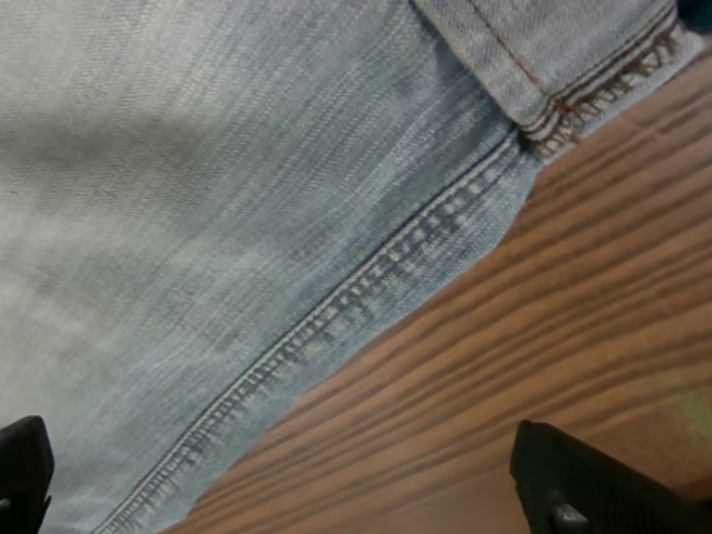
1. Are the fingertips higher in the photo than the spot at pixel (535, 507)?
yes
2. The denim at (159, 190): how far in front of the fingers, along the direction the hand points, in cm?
4.7 centimetres
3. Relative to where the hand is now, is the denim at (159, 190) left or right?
left
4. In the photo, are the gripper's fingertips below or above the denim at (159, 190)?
below
